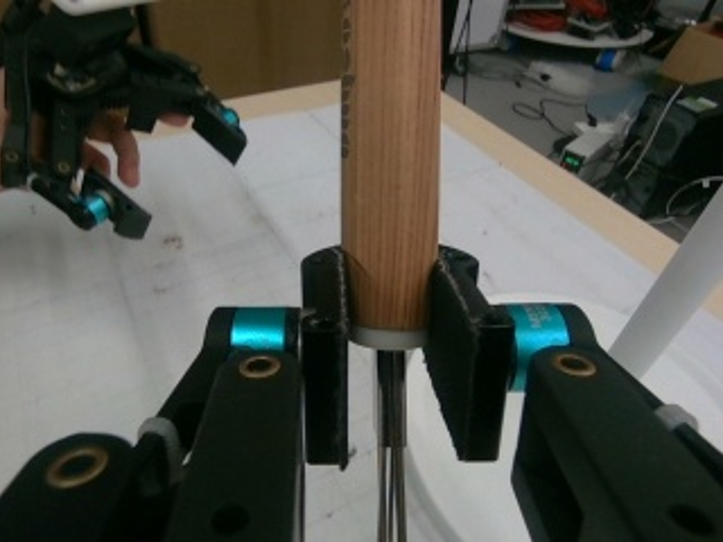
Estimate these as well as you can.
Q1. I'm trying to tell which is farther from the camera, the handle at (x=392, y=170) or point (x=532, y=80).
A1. point (x=532, y=80)

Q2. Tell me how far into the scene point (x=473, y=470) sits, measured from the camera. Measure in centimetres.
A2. 26.0

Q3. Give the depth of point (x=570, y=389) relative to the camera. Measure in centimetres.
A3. 6.3

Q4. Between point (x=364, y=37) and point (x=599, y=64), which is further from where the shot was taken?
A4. point (x=599, y=64)

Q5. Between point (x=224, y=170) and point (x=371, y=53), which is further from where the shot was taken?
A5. point (x=224, y=170)

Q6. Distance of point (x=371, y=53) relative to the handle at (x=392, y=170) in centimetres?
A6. 2.1

